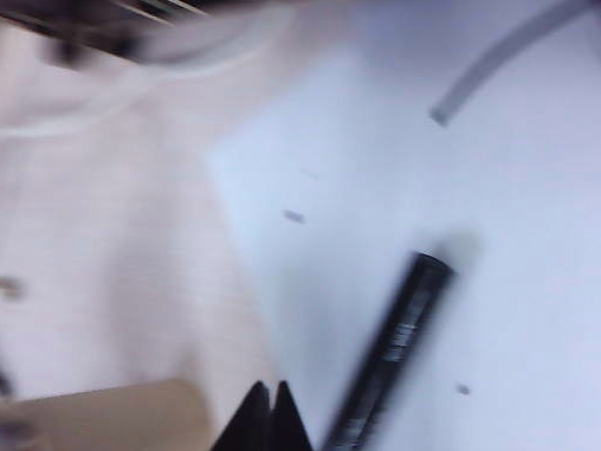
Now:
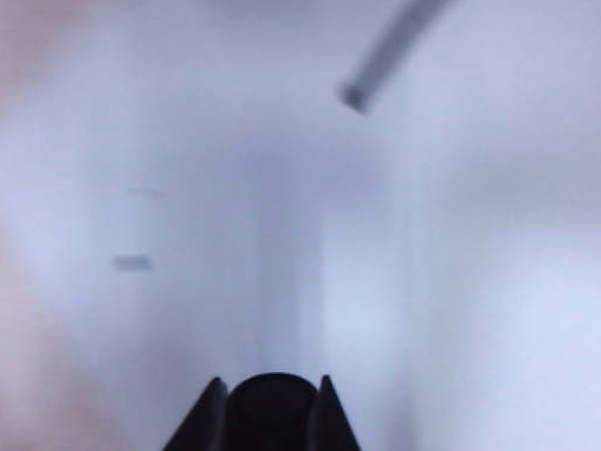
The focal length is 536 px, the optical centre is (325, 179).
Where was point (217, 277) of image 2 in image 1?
[336, 222]
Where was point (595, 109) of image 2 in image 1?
[553, 115]
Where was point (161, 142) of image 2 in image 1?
[313, 141]
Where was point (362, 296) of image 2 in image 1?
[421, 230]
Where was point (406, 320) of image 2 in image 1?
[446, 244]
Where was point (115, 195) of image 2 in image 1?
[283, 173]
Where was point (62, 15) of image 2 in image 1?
[268, 73]
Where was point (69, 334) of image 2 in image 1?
[243, 261]
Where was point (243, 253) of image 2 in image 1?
[353, 206]
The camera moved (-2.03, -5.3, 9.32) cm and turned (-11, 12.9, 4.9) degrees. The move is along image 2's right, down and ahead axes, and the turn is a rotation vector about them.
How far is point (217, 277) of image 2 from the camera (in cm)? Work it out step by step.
Match in image 1: (336, 222)
Lens distortion: small
With the camera's turn undone = (336, 222) rotated by (11, -12.9, -4.9) degrees = (213, 122)
Shift in y = 122 - 277 = -155 px
Pixels from centre = 122 - 179 = -57 px
Depth = (focal length * move down - pixels from centre * move ahead) / shift = (536 * (-5.3) - (-57) * 9.32) / (-155) = (-2840.8 - (-531.24)) / (-155) = -2309.56 / (-155) = 14.9 cm
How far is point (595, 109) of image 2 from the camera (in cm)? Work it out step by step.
Match in image 1: (553, 115)
Lens distortion: small
With the camera's turn undone = (553, 115) rotated by (11, -12.9, -4.9) degrees = (417, 0)
Shift in x = 417 - 595 = -178 px
Pixels from centre = 417 - 325 = 92 px
Depth = (focal length * move right - pixels from centre * move ahead) / shift = (536 * (-2.03) - 92 * 9.32) / (-178) = (-1088.08 - 857.44) / (-178) = -1945.52 / (-178) = 10.9 cm
